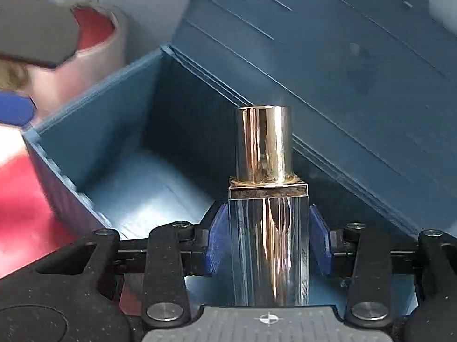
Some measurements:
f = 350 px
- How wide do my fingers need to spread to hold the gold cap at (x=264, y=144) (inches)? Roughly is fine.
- 1in
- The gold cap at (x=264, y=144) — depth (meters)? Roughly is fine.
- 0.14m
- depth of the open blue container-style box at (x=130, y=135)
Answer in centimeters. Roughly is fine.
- 24cm
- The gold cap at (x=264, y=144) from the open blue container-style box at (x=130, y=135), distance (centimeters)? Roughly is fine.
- 13cm
